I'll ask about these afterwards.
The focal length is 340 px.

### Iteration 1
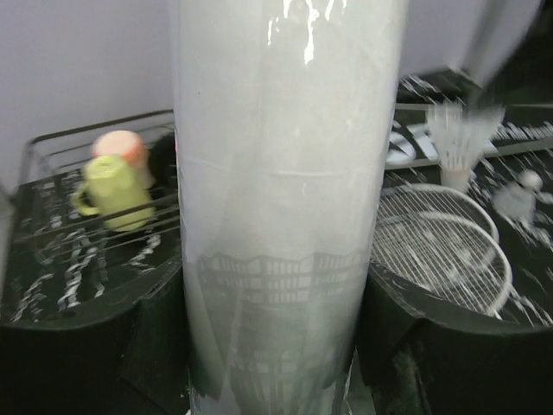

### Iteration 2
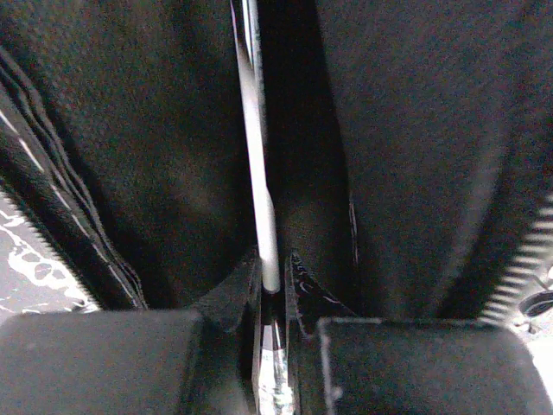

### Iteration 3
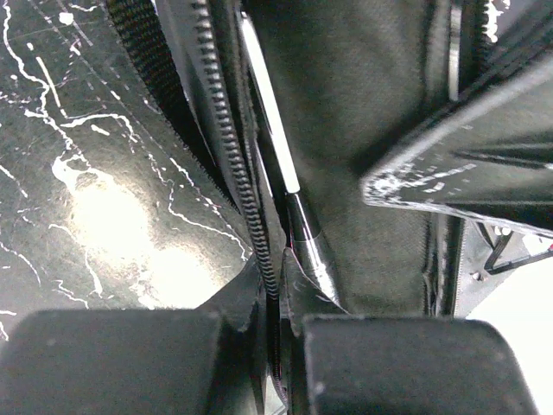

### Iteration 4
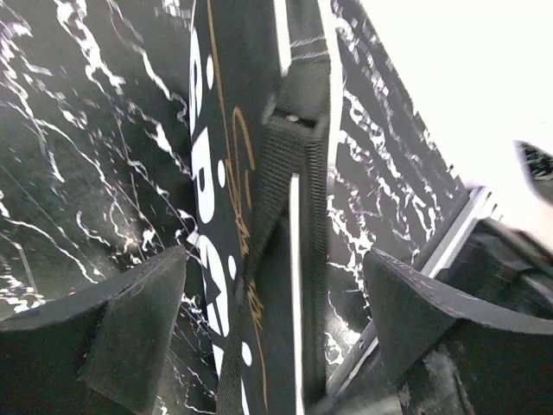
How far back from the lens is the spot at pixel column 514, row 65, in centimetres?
49.6 centimetres
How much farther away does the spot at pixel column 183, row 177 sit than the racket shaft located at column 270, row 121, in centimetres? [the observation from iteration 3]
10.7 centimetres
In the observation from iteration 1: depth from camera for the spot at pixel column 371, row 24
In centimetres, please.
7.8 centimetres
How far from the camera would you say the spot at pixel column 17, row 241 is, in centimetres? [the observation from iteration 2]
22.1 centimetres
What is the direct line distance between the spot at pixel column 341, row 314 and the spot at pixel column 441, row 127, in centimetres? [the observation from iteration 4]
37.8 centimetres
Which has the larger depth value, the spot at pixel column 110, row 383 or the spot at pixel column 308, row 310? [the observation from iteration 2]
the spot at pixel column 308, row 310
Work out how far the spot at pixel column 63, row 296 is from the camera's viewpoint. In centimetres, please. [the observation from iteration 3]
23.7 centimetres
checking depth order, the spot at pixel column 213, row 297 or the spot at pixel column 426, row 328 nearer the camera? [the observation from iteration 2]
the spot at pixel column 426, row 328
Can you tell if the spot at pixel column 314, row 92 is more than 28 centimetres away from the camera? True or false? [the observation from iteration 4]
false
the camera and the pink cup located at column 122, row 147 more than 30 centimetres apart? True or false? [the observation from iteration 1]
true
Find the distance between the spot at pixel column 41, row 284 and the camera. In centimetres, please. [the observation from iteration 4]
28.8 centimetres
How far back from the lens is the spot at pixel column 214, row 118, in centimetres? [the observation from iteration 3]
8.9 centimetres
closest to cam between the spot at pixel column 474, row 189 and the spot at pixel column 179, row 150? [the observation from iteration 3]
the spot at pixel column 474, row 189
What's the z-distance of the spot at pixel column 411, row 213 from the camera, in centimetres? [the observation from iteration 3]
14.5 centimetres
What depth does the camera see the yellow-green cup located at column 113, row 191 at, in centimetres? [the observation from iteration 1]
51.3 centimetres
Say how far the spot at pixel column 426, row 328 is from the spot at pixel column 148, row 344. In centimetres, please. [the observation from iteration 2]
2.7 centimetres
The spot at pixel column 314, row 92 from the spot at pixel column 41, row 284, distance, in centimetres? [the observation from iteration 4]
29.0 centimetres
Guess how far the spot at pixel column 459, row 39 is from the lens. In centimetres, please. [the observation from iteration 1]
88.2 centimetres
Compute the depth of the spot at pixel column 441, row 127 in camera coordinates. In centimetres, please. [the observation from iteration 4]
59.1 centimetres
